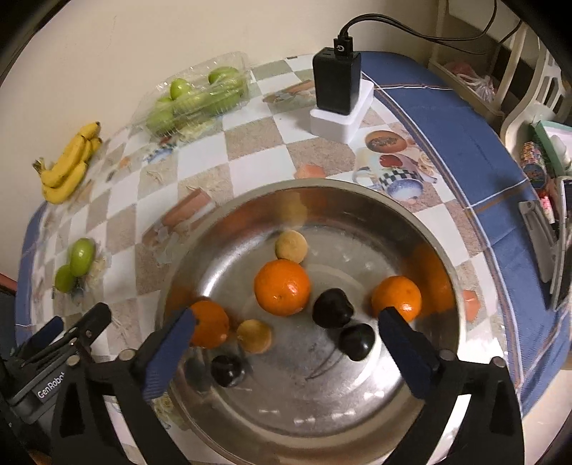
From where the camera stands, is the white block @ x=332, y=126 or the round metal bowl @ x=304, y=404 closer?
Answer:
The round metal bowl
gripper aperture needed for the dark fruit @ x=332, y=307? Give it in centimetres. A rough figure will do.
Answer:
3 centimetres
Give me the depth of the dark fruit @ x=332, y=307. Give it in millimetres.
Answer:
139 millimetres
